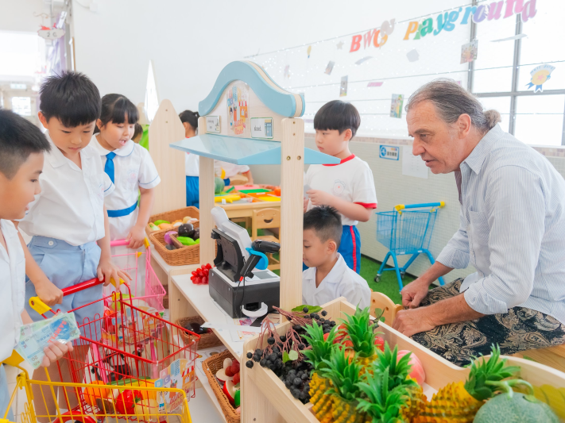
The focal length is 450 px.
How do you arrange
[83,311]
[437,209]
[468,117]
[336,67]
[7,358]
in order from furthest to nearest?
[336,67] > [437,209] > [83,311] > [468,117] > [7,358]

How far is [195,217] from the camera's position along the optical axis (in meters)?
3.57

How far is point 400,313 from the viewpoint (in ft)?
5.58

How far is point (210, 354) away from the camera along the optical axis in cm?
204

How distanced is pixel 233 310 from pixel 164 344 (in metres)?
0.61

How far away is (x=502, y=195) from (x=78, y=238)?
64.3 inches

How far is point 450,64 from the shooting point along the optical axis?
447cm

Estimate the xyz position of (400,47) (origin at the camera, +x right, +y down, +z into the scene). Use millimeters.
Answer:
(1286, -1787, 4890)

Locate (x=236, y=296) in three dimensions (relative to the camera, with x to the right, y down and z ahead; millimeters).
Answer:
(-175, 322, 1691)

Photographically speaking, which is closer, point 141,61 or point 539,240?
point 539,240

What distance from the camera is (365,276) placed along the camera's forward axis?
4566mm

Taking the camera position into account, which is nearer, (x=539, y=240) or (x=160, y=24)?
(x=539, y=240)

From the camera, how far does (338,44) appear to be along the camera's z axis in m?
5.38

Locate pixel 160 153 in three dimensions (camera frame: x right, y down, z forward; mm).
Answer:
(-965, -460, 3539)

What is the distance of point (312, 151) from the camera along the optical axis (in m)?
1.52

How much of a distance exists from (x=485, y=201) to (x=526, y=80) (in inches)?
103

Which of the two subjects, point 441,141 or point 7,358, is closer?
point 7,358

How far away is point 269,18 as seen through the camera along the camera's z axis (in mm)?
6924

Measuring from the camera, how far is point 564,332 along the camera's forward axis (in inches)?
61.8

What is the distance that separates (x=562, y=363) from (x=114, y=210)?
8.02ft

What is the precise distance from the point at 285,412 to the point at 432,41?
4353mm

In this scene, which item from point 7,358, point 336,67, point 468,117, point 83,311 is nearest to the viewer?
point 7,358

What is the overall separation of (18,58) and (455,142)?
14.4m
